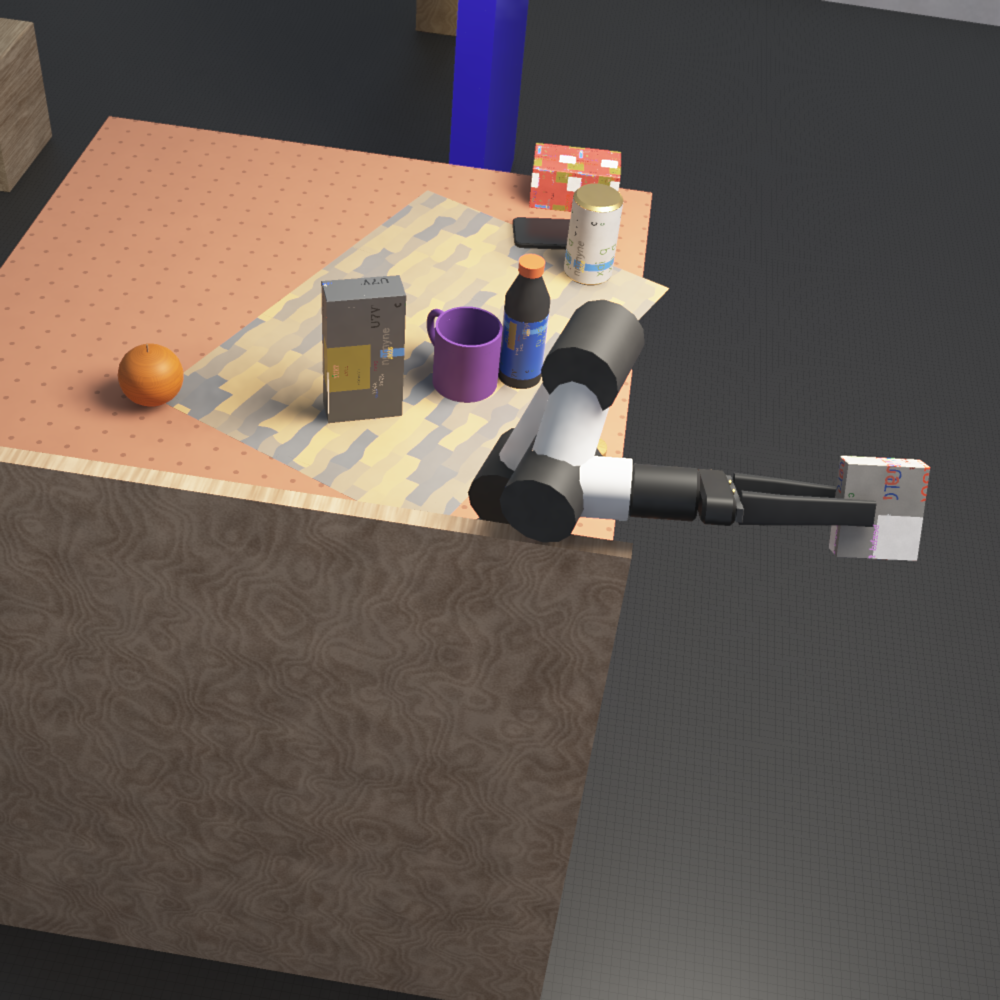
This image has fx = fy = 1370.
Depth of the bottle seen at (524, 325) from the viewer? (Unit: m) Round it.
about 1.6 meters

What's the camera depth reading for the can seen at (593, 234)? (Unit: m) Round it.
about 1.8 meters

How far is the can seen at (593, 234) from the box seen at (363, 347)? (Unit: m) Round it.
about 0.4 meters

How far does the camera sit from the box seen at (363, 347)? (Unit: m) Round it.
about 1.5 meters

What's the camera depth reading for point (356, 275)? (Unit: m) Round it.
about 1.8 meters

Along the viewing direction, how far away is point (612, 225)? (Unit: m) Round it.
about 1.8 meters

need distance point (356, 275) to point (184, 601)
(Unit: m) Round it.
about 0.6 meters

